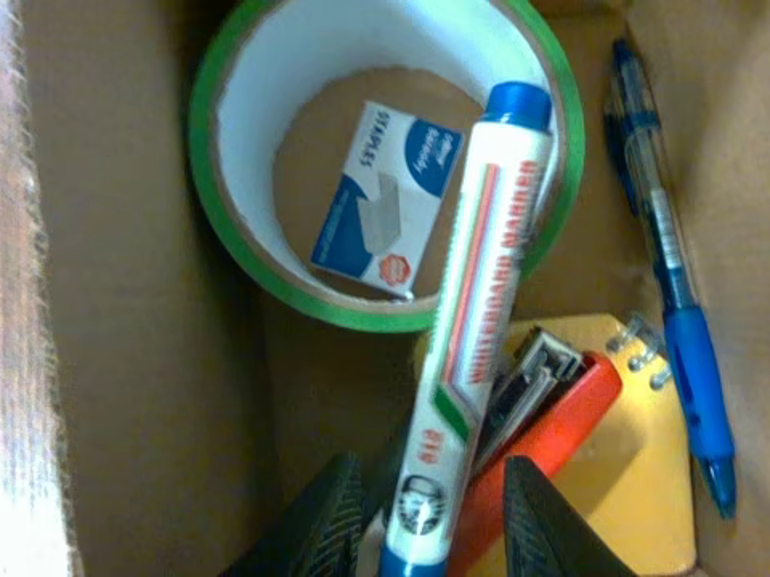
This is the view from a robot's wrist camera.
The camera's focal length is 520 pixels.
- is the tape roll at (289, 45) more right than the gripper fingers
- Nope
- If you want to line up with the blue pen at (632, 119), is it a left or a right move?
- Right
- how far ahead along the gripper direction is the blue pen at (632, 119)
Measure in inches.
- 3.9 in
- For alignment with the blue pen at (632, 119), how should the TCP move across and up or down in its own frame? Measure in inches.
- Right 2.4 in; up 2.0 in
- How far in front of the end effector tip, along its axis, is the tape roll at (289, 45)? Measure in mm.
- 72 mm
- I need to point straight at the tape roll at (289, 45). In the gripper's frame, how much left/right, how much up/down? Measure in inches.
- Left 1.4 in; up 2.8 in
